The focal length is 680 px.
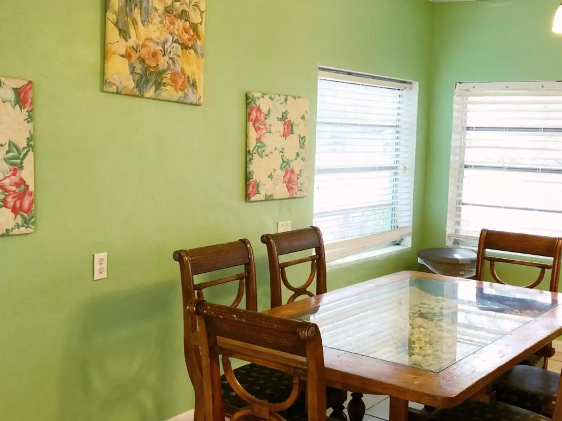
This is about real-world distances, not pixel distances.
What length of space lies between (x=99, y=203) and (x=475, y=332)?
153 centimetres

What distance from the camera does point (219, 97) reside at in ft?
10.6

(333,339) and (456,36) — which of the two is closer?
(333,339)

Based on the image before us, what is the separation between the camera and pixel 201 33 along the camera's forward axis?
307 cm

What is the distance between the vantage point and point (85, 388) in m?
2.80

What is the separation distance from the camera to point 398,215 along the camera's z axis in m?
4.79

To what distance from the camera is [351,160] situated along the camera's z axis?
4286mm

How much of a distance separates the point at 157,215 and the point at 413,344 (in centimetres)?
130

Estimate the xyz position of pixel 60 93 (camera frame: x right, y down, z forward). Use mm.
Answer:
(-817, -436, 2581)

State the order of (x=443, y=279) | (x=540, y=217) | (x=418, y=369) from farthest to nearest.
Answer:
(x=540, y=217) → (x=443, y=279) → (x=418, y=369)

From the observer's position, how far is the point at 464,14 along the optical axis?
4670 millimetres

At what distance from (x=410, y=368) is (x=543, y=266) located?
1.64m

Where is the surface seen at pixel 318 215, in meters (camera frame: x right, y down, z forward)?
(0.22, 0.03, 4.03)

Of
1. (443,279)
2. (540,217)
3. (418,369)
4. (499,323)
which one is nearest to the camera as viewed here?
(418,369)

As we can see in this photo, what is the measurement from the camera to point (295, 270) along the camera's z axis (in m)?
3.77

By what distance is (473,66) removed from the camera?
4674mm

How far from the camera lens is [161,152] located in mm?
2988

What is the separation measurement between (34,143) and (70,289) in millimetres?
585

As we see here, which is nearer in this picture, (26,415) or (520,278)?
(26,415)

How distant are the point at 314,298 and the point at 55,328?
1.02 metres

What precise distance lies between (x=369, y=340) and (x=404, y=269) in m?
2.64

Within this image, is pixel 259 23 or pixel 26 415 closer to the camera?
pixel 26 415

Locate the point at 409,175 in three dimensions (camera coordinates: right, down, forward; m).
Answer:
(0.91, -0.25, 4.82)
